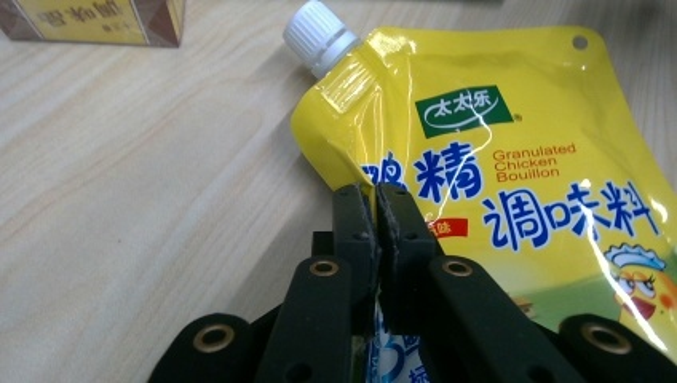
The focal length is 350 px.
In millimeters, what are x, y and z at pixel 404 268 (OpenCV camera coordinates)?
(14, 17, 75)

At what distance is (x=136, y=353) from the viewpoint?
0.306 feet

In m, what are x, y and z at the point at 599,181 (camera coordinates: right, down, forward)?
(0.088, -0.004, 0.115)

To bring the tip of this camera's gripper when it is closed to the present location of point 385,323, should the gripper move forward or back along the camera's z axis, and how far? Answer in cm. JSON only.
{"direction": "back", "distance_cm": 3.3}

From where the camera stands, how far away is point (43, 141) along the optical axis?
0.372 ft

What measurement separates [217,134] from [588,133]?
13.5cm

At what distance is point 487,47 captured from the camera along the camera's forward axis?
5.87 inches

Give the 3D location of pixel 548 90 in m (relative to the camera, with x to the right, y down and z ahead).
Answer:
(0.083, -0.040, 0.136)

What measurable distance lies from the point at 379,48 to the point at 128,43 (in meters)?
0.097

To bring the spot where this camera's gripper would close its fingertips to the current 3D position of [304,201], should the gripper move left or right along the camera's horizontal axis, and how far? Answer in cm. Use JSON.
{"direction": "left", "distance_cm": 2.1}

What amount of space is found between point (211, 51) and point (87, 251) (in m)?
0.086

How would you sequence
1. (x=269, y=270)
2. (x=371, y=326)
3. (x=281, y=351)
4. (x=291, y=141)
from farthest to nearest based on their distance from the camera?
(x=291, y=141)
(x=269, y=270)
(x=371, y=326)
(x=281, y=351)

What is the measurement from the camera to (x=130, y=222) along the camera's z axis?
10.7 cm

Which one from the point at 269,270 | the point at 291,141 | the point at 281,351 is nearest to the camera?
the point at 281,351

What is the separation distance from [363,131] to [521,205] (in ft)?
0.188

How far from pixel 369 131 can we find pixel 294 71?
5.7 centimetres

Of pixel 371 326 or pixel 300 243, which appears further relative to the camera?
pixel 300 243

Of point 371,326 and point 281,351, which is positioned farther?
point 371,326

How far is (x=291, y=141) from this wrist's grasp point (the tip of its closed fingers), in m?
0.040

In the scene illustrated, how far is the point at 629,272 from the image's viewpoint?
10.1cm

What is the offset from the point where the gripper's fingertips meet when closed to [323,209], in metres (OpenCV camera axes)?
(-0.015, -0.001, 0.003)

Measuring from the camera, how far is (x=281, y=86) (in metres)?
0.138

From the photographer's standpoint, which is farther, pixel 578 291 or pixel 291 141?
pixel 291 141

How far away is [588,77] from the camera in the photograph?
0.142 metres

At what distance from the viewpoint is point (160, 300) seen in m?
0.099

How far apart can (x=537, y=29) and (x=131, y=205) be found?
0.585ft

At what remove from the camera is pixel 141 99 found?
12.5cm
